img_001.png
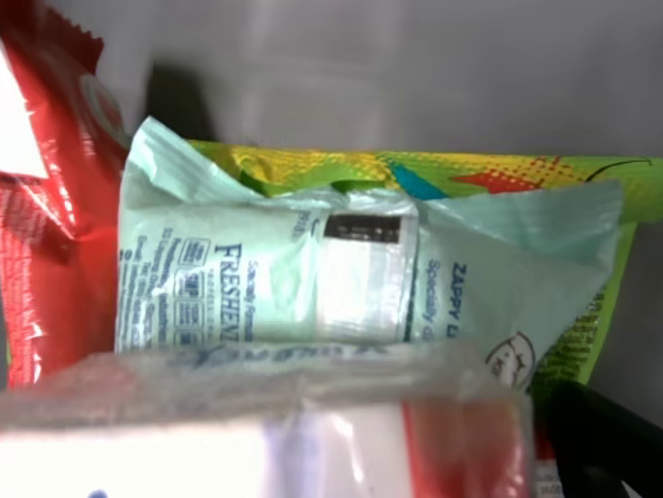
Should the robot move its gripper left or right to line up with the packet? left
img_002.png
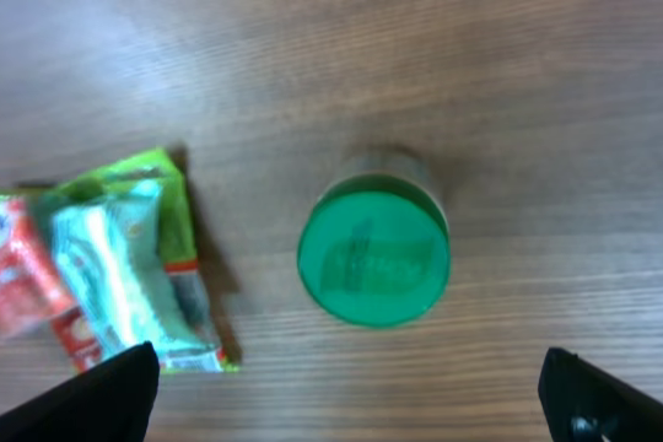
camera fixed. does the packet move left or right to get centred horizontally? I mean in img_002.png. right
